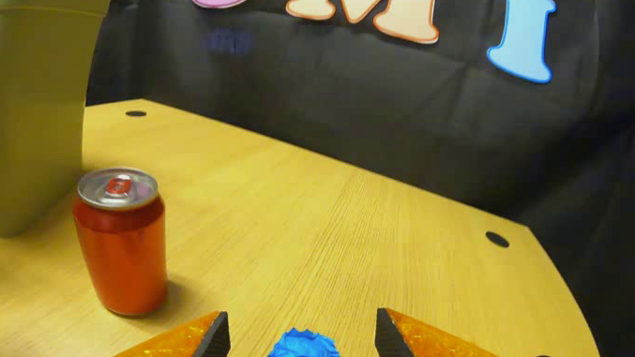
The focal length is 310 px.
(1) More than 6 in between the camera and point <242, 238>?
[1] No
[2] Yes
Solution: 2
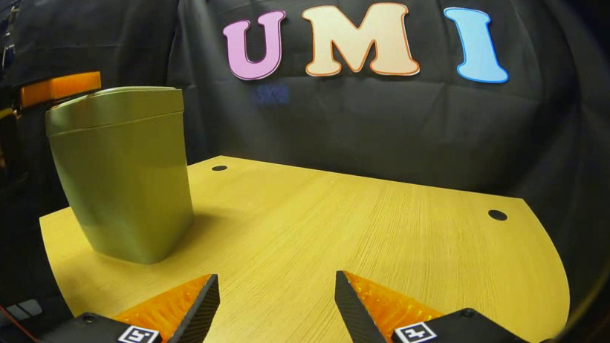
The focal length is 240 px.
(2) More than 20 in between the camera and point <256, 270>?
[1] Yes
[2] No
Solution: 2
